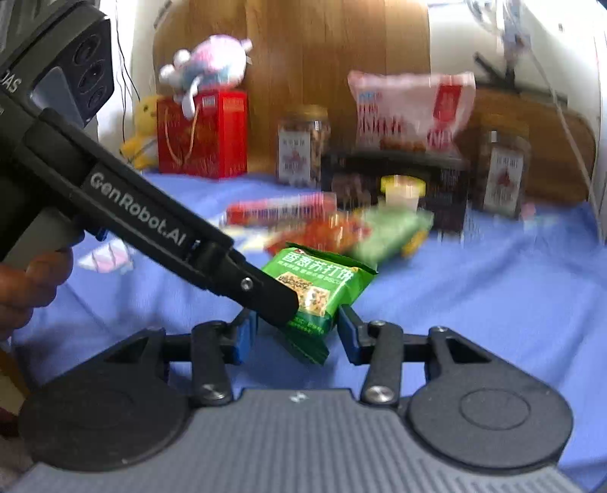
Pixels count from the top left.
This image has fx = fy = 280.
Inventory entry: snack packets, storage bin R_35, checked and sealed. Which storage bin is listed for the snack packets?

The snack packets are listed in storage bin R_35.

What is the distance between the camera and the spot at (139, 109)? Measure in centimeters. Number only.

59.6

Depth comparison between the yellow-lidded cup seen at (402, 190) and the spot at (376, 129): which is farther?

spot at (376, 129)

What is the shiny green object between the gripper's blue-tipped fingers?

It is a small green snack packet with a picture of food on it.

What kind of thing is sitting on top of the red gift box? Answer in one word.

Toy

How far does the red gift box seen at (203, 133) lie from the point of view of this shot? Measure in centimeters. Number only.

53.3

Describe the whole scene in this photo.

A black gripper is closing around a green snack packet over a table covered with a blue cloth, while a second black device marked GenRobot.AI reaches in from the left. Behind them are more snack packets, jars, a pink and white bag, a red box and plush toys. Round-edged wooden boards stand at the back.

Depth estimate for the white-and-red bag seen at (410, 110), please. Measure in centimeters. Number only.

41.0

